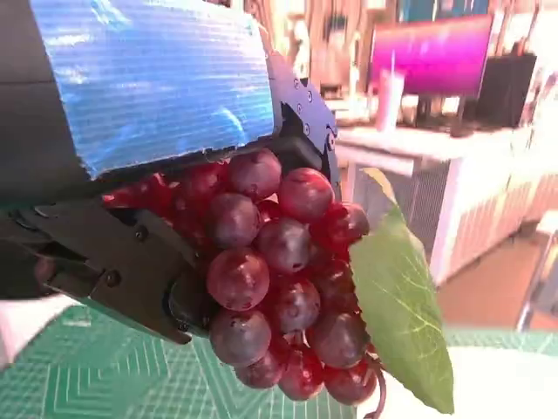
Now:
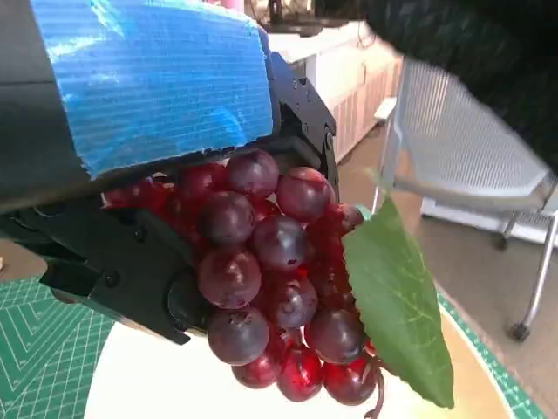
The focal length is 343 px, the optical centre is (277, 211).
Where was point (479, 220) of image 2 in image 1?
out of view
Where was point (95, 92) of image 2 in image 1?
on the gripper
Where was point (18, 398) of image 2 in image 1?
out of view
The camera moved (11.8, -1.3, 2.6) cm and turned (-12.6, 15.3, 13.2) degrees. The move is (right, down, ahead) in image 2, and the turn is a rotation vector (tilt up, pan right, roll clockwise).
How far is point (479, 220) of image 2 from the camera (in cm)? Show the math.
Match in image 1: out of view, so can't triangulate
Depth by eye ~ 160.4 cm
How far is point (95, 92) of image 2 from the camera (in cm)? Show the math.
Match in image 1: it moves with the camera, so can't triangulate
Depth by eye ~ 5.5 cm
